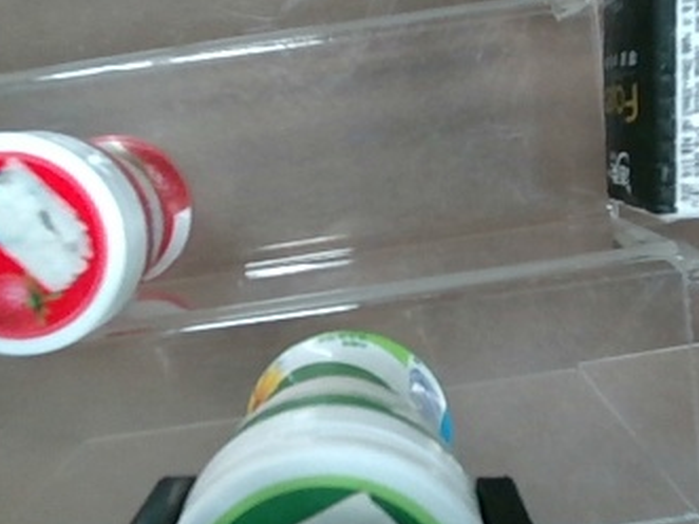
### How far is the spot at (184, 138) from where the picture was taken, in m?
0.279 metres

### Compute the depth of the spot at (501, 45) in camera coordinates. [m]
0.270 metres

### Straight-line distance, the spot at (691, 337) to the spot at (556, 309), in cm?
3.9 centimetres

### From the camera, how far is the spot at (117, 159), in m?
0.224 metres

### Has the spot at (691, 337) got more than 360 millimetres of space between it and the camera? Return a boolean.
False

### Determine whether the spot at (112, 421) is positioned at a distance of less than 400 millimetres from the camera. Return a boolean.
True

